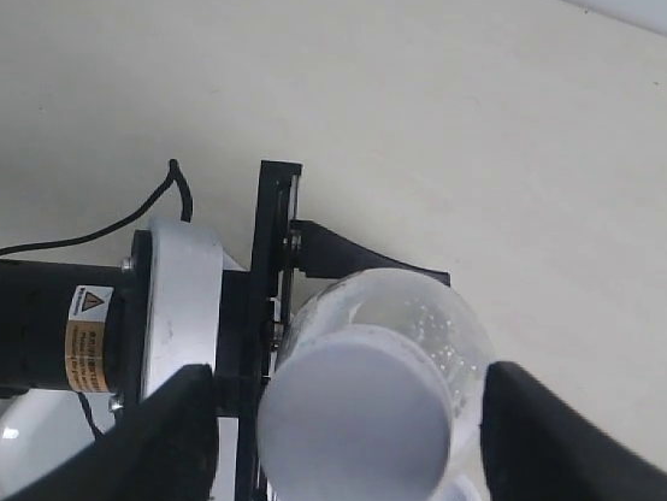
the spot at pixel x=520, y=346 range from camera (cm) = 32.4
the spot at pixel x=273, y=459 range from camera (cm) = 10.6
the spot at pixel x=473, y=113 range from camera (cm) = 36.3
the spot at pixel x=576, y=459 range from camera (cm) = 8.1
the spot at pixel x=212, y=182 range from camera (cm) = 39.2
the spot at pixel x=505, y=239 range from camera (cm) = 34.0
